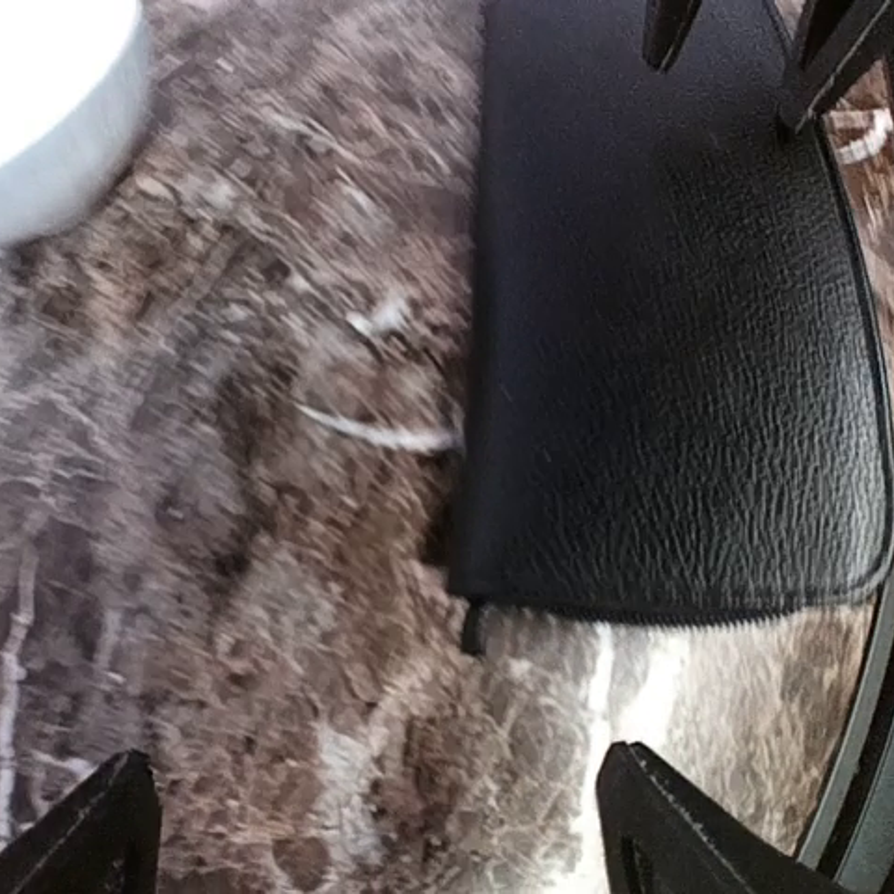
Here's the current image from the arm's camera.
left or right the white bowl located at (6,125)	Left.
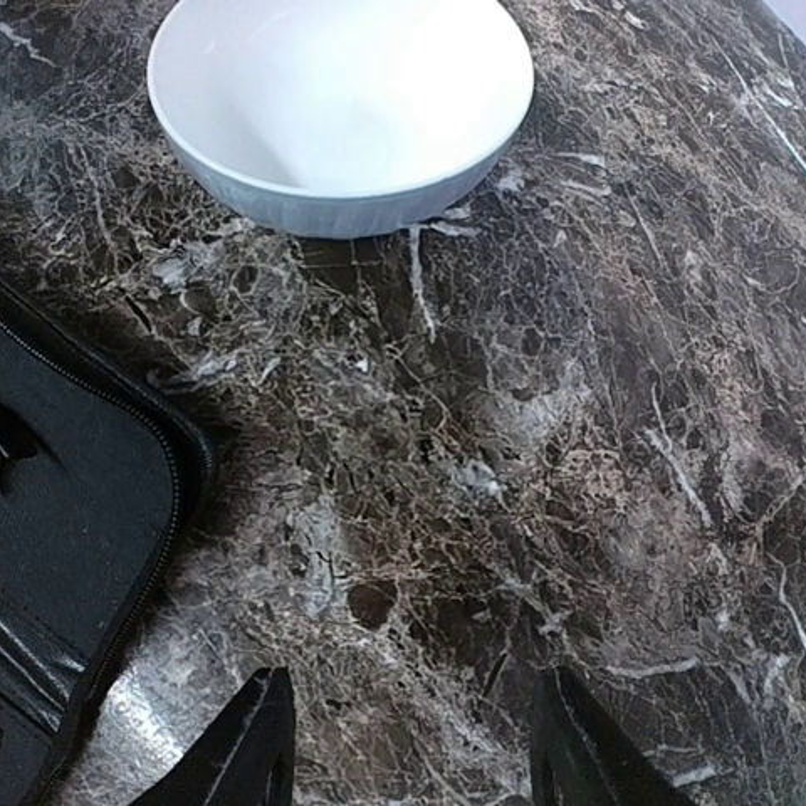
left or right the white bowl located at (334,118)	Left.
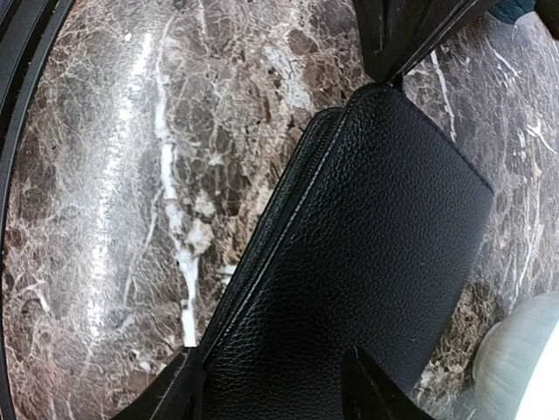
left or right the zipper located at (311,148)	Right.
